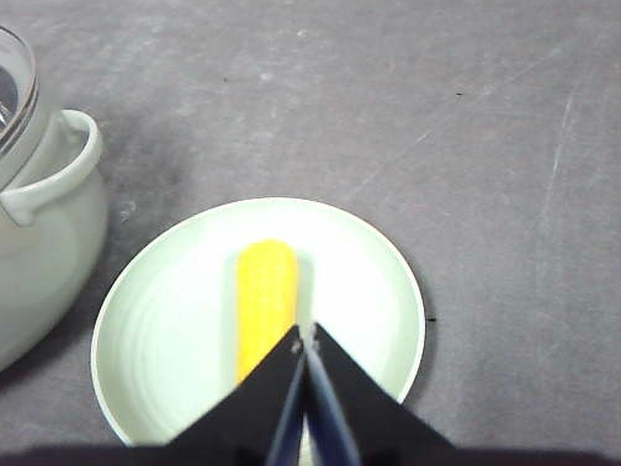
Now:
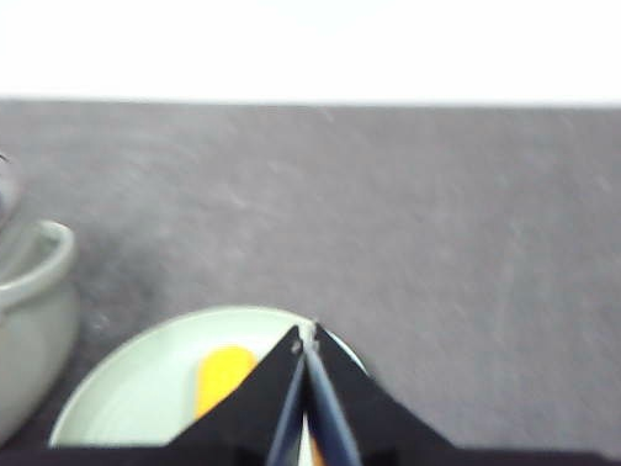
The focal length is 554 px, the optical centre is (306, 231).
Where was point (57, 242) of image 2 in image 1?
[81, 132]
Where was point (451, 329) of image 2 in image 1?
[494, 219]
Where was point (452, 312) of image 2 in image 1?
[495, 201]
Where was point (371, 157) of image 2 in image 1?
[408, 20]
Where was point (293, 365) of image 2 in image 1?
on the gripper
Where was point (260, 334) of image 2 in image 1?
[295, 225]
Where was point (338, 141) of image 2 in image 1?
[370, 1]
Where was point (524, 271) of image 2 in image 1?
[574, 156]
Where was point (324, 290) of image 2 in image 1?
[359, 176]
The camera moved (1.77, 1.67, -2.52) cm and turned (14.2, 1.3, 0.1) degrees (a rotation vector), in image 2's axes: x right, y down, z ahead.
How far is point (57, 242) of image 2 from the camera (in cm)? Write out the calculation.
Same point in image 1: (81, 132)
Lens distortion: small
With the camera's turn undone = (81, 132) rotated by (-14.2, -1.3, -0.1) degrees = (69, 271)
Shift in y = 271 - 242 = 29 px
Pixels from centre = 271 - 231 = 40 px
Depth = (focal length * move down - pixels from centre * move ahead) / shift = (554 * 1.67 - 40 * (-2.52)) / 29 = (925.18 - (-100.8)) / 29 = 1025.98 / 29 = 35.4 cm
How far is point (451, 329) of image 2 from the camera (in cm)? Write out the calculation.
Same point in image 1: (494, 219)
Lens distortion: small
With the camera's turn undone = (494, 219) rotated by (-14.2, -1.3, -0.1) degrees = (485, 358)
Shift in x = 485 - 451 = 34 px
Pixels from centre = 485 - 306 = 179 px
Depth = (focal length * move right - pixels from centre * move ahead) / shift = (554 * 1.77 - 179 * (-2.52)) / 34 = (980.58 - (-451.08)) / 34 = 1431.66 / 34 = 42.1 cm
